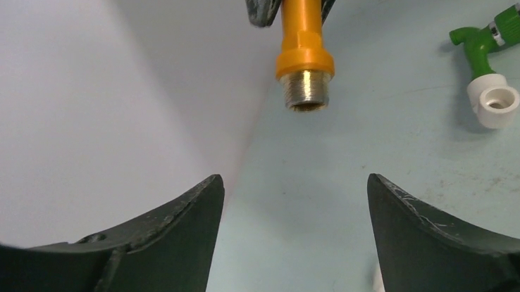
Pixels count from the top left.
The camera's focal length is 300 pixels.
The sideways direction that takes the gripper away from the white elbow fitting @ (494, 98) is left.
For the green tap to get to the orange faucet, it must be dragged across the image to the left.
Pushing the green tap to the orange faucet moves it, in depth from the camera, closer
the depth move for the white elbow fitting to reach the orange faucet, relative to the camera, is closer
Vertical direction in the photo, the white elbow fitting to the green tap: up.
